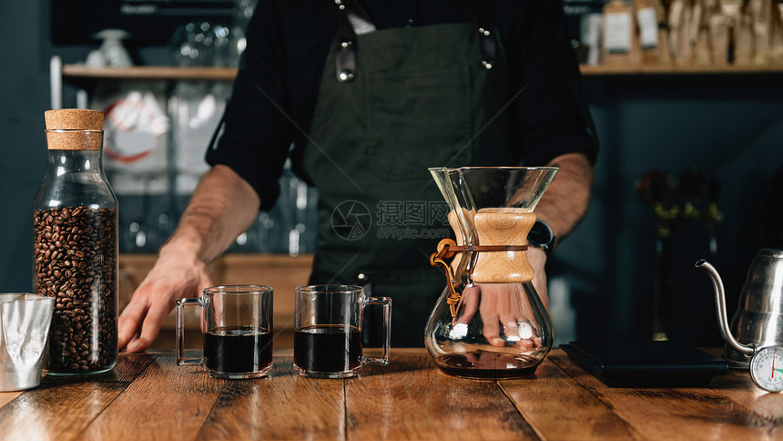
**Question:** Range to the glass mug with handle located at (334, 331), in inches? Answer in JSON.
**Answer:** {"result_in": 44.2}

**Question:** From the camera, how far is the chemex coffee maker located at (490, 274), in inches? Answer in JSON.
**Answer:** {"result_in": 44.0}

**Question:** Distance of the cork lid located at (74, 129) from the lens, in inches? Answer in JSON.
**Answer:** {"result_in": 45.0}

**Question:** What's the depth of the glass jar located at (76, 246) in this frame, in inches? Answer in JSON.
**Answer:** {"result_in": 44.4}

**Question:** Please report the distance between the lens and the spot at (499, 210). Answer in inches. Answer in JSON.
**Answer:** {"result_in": 43.9}

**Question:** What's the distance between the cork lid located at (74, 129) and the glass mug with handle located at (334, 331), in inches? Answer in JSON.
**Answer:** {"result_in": 13.5}

